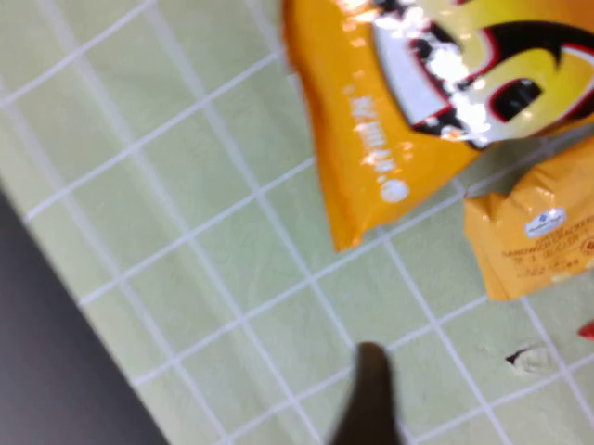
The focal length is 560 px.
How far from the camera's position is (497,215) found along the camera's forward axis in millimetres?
226

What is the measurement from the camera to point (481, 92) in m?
0.18

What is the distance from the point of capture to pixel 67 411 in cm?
37.8

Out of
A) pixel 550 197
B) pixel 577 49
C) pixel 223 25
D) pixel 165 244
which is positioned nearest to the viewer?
pixel 577 49

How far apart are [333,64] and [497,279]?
0.12 m

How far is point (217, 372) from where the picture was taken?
293 mm

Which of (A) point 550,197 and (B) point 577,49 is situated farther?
(A) point 550,197

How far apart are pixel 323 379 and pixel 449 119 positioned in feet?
0.50

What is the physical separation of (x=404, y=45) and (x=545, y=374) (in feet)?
0.58

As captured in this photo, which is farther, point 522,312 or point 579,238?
point 522,312

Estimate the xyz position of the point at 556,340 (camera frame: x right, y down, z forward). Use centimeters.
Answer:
(12.3, 5.0, 26.8)

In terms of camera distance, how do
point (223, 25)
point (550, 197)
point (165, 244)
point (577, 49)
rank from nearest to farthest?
point (577, 49), point (550, 197), point (223, 25), point (165, 244)

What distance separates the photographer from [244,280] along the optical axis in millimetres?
279

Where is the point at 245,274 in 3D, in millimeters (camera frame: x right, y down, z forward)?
(-25, 19, 279)

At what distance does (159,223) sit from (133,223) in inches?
0.52

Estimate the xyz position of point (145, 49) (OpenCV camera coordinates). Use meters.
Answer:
(-0.069, -0.085, 0.259)

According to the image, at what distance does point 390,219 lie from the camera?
0.743ft

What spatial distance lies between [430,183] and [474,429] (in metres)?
0.14

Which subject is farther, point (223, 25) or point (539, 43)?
point (223, 25)

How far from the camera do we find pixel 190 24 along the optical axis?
0.835 ft

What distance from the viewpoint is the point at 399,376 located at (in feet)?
0.32

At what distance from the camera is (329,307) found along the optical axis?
0.909 feet

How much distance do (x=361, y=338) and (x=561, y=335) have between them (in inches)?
3.68
